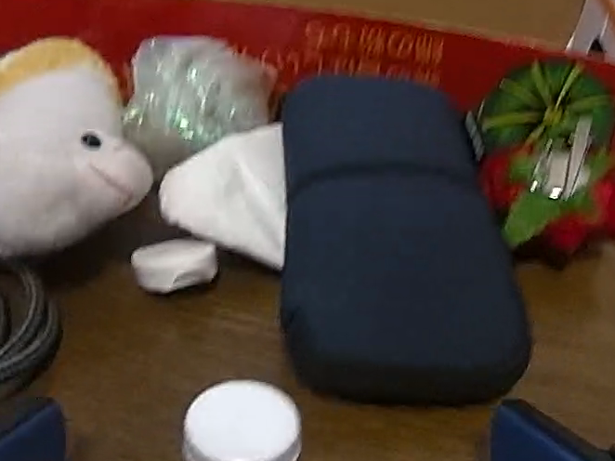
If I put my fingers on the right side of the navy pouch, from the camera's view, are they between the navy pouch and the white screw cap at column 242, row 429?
No.
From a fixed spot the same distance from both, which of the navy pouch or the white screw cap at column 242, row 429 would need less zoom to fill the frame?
The navy pouch.
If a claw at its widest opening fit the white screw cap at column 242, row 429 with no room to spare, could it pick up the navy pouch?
No.
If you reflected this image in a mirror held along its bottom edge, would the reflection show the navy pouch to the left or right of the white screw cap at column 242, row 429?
Right.
